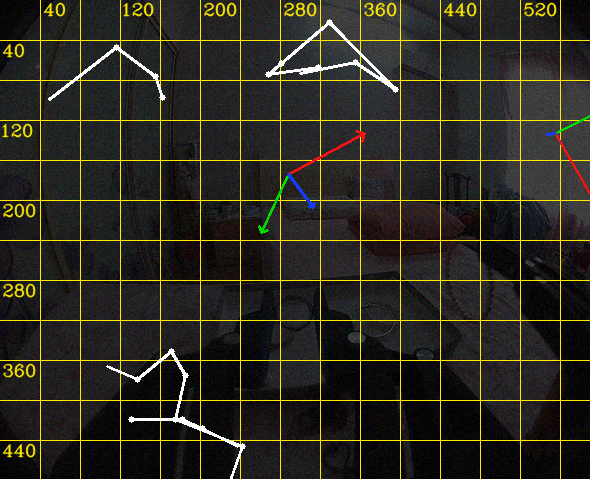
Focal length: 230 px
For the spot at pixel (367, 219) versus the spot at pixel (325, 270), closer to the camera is the spot at pixel (325, 270).
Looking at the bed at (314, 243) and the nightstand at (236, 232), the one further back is the nightstand.
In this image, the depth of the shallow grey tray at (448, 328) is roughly 0.8ft.
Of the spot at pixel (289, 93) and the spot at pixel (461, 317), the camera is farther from the spot at pixel (289, 93).
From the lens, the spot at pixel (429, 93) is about 6.9ft away.
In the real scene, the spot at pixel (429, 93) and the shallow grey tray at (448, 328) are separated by 10.4ft, point to point.
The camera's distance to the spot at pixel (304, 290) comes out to 1.3ft.
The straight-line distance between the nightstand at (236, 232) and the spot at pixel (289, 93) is 4.9ft.
